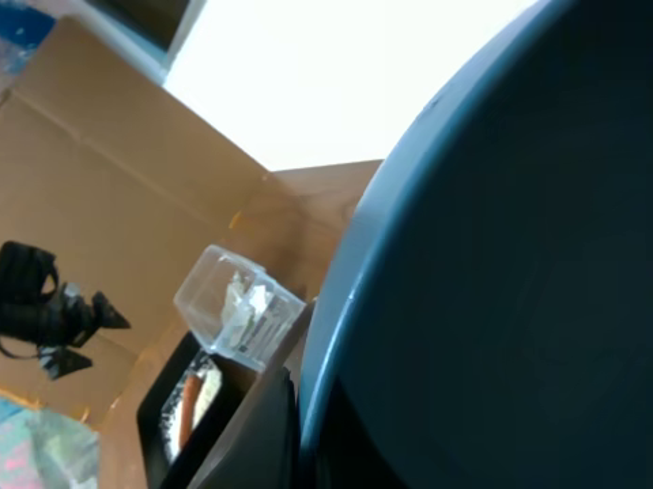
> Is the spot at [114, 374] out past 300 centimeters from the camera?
No.
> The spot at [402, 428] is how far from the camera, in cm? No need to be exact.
12 centimeters.
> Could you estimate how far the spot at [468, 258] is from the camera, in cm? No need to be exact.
11 centimeters.
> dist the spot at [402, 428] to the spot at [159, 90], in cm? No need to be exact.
112 centimeters.
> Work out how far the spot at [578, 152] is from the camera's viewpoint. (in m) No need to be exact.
0.11 meters.
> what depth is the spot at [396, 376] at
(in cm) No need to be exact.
11 centimeters.
